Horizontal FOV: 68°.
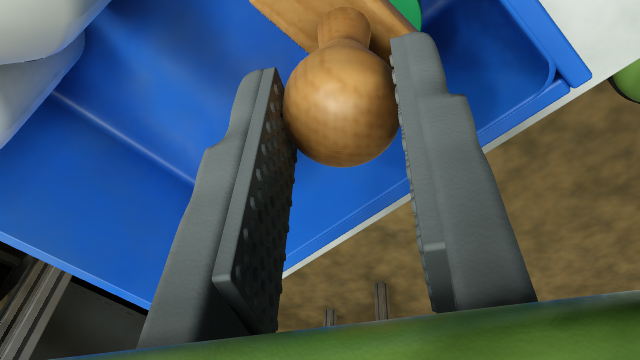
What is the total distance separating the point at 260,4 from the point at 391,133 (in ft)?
0.22

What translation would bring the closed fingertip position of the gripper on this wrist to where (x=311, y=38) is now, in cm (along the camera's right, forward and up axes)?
(-0.9, 1.8, 1.3)

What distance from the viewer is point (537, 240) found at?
1626 millimetres

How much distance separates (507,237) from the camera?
6.7cm

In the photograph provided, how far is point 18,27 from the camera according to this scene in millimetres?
188

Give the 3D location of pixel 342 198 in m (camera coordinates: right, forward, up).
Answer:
(0.014, 0.287, -0.011)

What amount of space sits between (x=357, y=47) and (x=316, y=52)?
1.0 cm

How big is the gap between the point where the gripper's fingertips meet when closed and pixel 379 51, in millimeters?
26

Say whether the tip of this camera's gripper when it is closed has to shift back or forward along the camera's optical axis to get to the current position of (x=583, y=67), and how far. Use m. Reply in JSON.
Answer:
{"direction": "forward", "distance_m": 0.063}

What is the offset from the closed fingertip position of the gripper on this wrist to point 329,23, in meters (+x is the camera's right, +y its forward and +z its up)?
(-0.003, 0.006, 0.014)

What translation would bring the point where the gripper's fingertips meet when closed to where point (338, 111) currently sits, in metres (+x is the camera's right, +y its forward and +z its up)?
(-0.002, -0.031, -0.019)

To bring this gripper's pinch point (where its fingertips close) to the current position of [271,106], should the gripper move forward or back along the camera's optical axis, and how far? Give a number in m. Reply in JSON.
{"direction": "back", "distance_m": 0.025}

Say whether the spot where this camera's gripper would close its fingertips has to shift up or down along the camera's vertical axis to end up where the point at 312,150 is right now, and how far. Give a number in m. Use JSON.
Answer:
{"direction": "down", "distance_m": 0.027}

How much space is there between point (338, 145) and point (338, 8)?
6.0cm

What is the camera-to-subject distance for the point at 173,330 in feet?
0.23

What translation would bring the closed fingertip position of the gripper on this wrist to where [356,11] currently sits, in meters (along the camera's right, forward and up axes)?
(0.005, 0.010, 0.019)

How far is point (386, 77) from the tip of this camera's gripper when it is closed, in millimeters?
30

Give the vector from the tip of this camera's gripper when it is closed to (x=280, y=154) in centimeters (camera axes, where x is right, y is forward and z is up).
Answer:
(-1.6, -2.6, -2.9)

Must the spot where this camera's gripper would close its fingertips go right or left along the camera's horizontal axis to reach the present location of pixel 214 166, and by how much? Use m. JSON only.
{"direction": "left", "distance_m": 0.029}

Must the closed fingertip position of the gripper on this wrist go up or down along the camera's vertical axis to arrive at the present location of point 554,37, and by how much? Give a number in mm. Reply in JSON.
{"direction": "up", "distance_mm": 24}
